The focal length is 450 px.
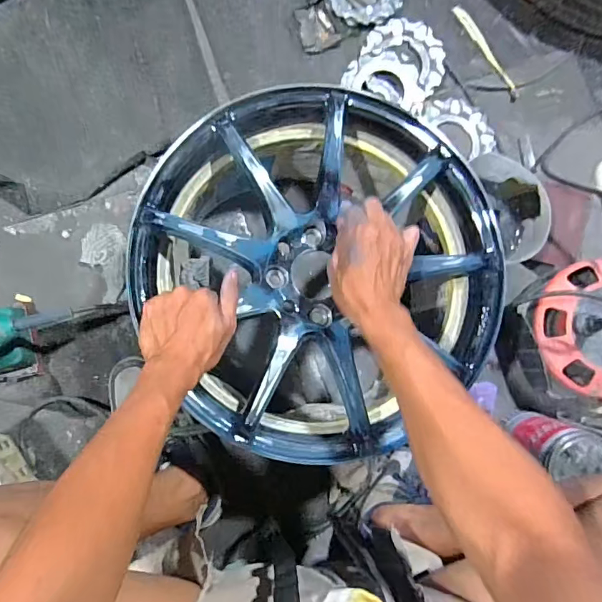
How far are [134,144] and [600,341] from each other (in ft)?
2.47

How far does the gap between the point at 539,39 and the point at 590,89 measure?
0.12 meters

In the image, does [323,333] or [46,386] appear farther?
[46,386]

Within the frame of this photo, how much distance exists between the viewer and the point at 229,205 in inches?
28.42

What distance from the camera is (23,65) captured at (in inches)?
28.13

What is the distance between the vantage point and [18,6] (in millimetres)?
721

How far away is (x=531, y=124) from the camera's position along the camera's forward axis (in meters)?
0.80

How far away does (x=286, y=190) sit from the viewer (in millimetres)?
751

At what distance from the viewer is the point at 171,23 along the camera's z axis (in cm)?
74.7

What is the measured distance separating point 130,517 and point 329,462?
0.26m

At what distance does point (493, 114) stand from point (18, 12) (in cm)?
77.6

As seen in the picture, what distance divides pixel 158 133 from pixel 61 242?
22.5 centimetres

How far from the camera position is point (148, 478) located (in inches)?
12.98

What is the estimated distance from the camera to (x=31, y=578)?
228mm

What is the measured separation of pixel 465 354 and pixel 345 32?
0.57m

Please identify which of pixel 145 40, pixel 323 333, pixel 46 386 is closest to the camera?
pixel 323 333

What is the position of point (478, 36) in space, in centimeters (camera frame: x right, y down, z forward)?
(29.2, -43.7, 82.1)

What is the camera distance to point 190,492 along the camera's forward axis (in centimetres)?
56.1

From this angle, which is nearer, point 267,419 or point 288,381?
point 267,419

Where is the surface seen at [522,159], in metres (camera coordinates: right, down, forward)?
(0.358, -0.226, 0.792)

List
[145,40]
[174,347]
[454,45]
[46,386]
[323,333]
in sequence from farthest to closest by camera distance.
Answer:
[454,45] > [145,40] > [46,386] > [323,333] > [174,347]

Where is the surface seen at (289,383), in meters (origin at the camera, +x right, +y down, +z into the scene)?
(-0.020, 0.133, 0.711)
